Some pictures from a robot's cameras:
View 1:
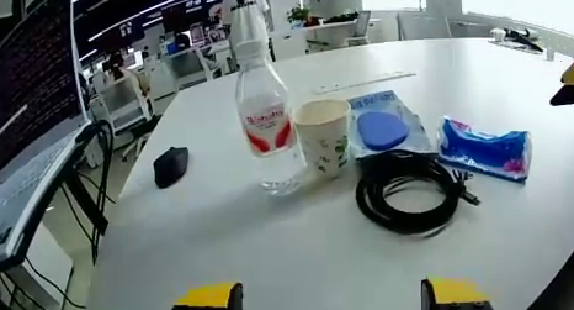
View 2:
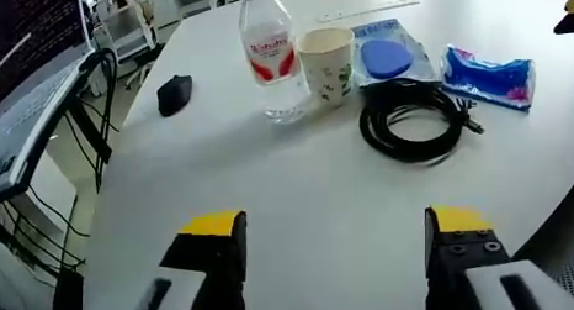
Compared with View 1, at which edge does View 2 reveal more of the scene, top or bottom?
bottom

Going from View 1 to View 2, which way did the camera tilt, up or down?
down

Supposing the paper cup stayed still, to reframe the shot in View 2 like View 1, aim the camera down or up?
up

